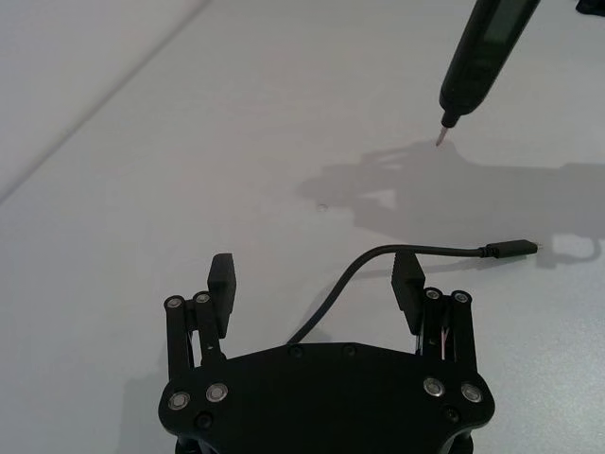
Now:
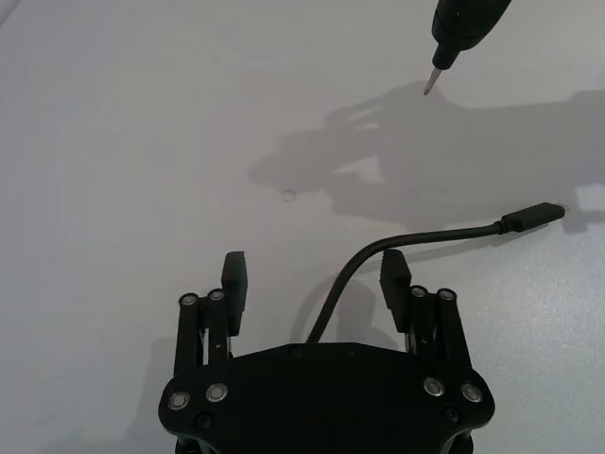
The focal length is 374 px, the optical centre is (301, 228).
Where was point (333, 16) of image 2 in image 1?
[381, 83]
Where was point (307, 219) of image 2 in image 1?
[332, 228]
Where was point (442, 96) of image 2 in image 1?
[456, 152]
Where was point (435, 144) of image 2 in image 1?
[442, 186]
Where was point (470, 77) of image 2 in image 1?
[482, 139]
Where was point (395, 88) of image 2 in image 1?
[419, 141]
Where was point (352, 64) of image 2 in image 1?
[388, 120]
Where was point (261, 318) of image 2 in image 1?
[284, 292]
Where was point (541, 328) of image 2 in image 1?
[501, 335]
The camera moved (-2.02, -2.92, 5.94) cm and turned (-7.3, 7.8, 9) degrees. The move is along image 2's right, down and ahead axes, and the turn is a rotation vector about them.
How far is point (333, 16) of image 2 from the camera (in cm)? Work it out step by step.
Same point in image 1: (381, 83)
Lens distortion: small
Corrected for the turn = (381, 83) rotated by (7.3, -7.8, -9) degrees = (304, 21)
Shift in x = 304 − 333 = -29 px
Pixels from centre = 304 − 301 = 3 px
Depth = (focal length × move right − pixels from centre × move ahead) ÷ shift = (374 × (-2.02) − 3 × 5.94) ÷ (-29) = (-755.48 − 17.82) ÷ (-29) = -773.3 ÷ (-29) = 26.7 cm
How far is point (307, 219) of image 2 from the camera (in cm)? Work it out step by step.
Same point in image 1: (332, 228)
Lens distortion: small
Corrected for the turn = (332, 228) rotated by (7.3, -7.8, -9) degrees = (277, 179)
Shift in y = 179 − 219 = -40 px
Pixels from centre = 179 − 228 = -49 px
Depth = (focal length × move down − pixels from centre × move ahead) ÷ shift = (374 × (-2.92) − (-49) × 5.94) ÷ (-40) = (-1092.08 − (-291.06)) ÷ (-40) = -801.02 ÷ (-40) = 20.0 cm
